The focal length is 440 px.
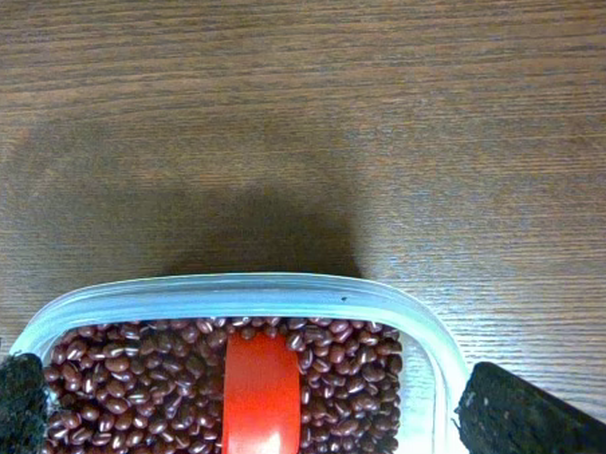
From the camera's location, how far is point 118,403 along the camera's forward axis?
15.6cm

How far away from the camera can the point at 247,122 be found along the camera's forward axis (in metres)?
0.20

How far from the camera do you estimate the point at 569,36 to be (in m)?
0.20

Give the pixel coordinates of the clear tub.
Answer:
(236, 288)

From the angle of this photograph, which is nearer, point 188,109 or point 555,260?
point 188,109

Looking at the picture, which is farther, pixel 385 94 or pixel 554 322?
pixel 554 322

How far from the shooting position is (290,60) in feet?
0.64

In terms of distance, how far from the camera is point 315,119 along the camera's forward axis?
199mm

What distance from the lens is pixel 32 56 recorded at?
18.7 cm

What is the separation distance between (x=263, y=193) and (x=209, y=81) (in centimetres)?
5.7

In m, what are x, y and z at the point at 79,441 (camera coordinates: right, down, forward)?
(-0.083, 0.080, 0.155)

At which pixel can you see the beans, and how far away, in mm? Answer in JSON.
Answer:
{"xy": [132, 382], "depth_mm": 158}

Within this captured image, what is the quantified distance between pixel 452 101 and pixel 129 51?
147mm

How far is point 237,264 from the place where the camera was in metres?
0.21

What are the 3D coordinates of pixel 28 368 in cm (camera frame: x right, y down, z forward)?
(-5.6, 2.9, 8.3)

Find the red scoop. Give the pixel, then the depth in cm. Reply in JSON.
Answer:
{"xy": [263, 382], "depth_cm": 16.1}

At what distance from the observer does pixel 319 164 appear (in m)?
0.20

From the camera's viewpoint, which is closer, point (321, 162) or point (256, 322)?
point (256, 322)

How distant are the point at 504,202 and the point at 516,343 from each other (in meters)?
0.07

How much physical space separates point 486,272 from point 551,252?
0.03m
